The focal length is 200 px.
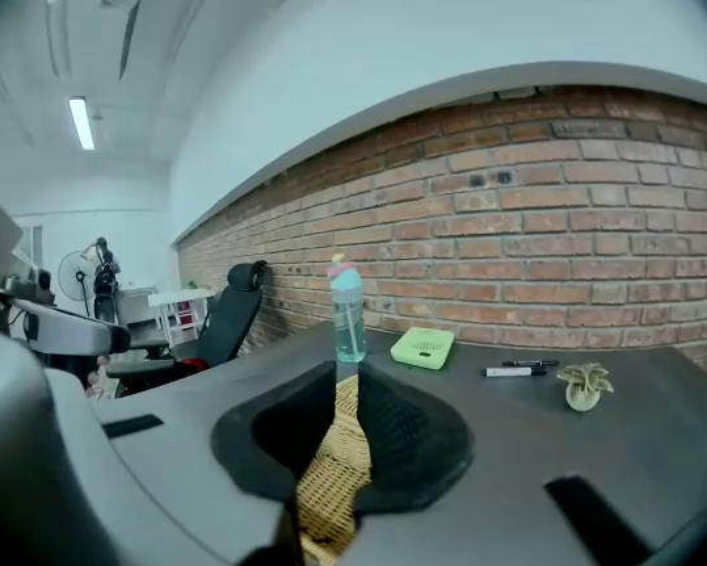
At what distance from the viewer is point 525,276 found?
41.1 centimetres

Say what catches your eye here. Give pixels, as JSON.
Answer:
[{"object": "box", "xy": [333, 474]}]

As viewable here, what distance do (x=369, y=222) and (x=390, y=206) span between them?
0.296ft

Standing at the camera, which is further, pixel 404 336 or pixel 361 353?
pixel 404 336

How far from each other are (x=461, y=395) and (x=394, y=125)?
0.751 metres

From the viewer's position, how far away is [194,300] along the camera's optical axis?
1.496 metres

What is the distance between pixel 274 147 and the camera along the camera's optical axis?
0.664 m

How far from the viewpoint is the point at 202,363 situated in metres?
0.816

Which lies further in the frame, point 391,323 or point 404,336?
point 391,323

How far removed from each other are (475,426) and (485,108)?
28.67 inches

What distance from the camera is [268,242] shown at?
1009 mm

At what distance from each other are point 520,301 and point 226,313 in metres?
1.231

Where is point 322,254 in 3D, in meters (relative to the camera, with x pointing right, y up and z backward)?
(-0.128, 0.117, -0.792)

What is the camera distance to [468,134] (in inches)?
16.15

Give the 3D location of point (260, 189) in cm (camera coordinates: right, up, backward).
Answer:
(-53.1, 52.4, -99.0)

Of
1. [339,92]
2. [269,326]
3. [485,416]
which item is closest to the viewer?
[485,416]

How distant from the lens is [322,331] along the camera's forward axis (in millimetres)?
714

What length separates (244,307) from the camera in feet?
2.815
